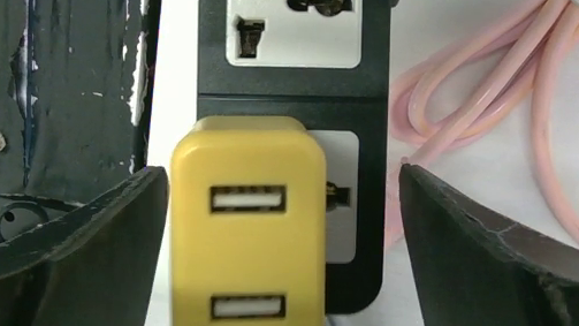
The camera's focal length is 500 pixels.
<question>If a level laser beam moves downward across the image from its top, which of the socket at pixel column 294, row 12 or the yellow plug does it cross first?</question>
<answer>the socket</answer>
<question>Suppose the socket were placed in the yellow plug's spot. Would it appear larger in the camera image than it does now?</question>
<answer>yes</answer>
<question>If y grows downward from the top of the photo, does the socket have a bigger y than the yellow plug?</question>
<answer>no</answer>
